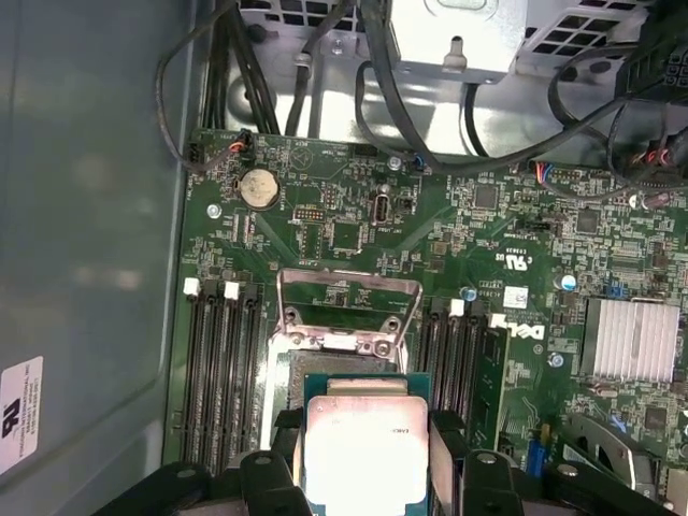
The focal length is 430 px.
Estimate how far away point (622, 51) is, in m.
0.224
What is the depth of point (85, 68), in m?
0.135
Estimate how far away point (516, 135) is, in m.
0.249
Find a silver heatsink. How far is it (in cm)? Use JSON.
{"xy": [629, 343], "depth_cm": 22.9}
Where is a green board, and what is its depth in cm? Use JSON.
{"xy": [490, 233], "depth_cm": 23.7}
